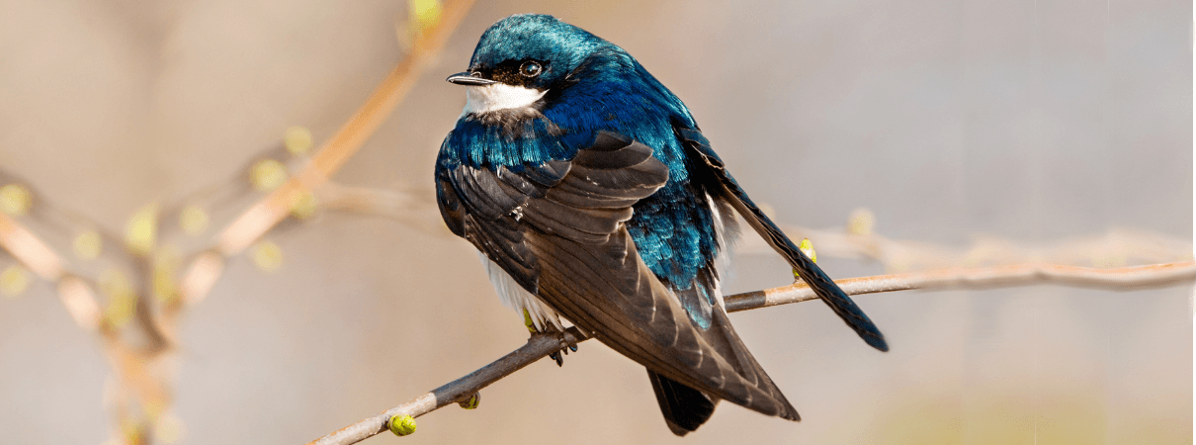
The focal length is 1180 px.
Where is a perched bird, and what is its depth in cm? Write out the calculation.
Position in the image: (611, 212)
Opposite edges: (474, 50), (784, 416)
Size in pixels = √((784 - 474)² + (416 - 50)²) = 480 px
True size ≈ 12.2 cm
Distance = focal length × true size / size in pixels = 1180 × 12.2 / 480 = 30.0 cm
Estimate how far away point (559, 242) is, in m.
0.288
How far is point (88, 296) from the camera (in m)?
0.332
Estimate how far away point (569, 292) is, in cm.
27.6
